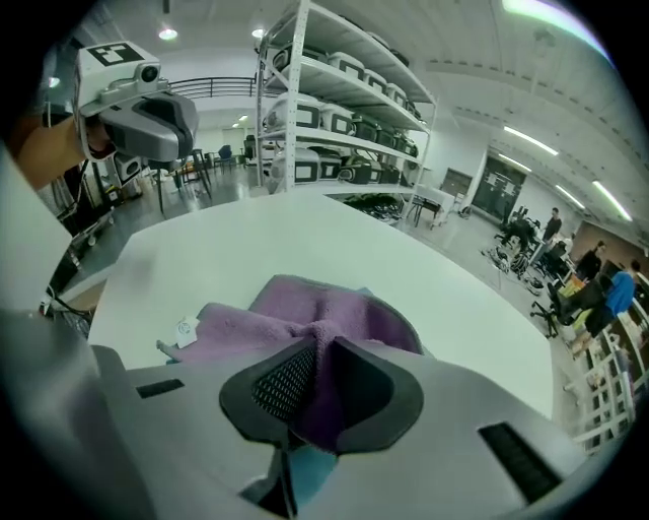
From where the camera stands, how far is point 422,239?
2.089m

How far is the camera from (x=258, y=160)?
107.3cm

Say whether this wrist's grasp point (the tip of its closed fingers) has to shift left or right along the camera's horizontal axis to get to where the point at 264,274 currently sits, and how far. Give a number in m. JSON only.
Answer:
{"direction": "left", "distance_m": 0.075}

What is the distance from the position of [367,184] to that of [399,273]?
152.8cm

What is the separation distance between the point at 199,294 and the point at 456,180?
5932mm

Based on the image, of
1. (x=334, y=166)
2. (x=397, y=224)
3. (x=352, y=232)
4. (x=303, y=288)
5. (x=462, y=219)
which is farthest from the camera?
(x=462, y=219)

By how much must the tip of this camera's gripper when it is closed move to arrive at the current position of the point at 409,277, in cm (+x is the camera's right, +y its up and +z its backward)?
(12.4, 2.9, -9.7)

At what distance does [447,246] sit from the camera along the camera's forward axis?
2.054 meters

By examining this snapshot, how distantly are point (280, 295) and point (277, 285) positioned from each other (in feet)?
0.037

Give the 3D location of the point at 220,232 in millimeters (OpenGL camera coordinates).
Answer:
(-210, 57, -261)

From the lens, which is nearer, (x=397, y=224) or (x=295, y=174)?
(x=295, y=174)

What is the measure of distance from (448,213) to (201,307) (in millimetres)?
3533

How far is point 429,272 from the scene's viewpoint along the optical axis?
0.218 metres

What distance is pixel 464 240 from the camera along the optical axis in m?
2.337

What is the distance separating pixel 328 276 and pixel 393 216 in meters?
2.128

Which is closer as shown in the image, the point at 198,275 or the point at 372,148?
the point at 198,275

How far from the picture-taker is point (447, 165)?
3.544m

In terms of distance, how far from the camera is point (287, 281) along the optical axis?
0.154 meters

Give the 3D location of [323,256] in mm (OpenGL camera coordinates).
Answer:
(-5, 7, -227)

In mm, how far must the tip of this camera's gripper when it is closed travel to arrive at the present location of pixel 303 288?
52

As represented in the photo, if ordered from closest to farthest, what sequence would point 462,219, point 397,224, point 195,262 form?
point 195,262 → point 397,224 → point 462,219

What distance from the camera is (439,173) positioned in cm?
382.5

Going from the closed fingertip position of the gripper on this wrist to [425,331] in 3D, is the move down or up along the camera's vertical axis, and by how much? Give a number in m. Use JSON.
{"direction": "down", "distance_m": 0.023}

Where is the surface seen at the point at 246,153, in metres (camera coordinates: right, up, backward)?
(-2.778, 3.697, -4.257)

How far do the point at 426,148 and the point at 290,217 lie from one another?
2332mm

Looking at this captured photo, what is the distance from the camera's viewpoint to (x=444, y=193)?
2.226m

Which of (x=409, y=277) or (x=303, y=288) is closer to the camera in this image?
(x=303, y=288)
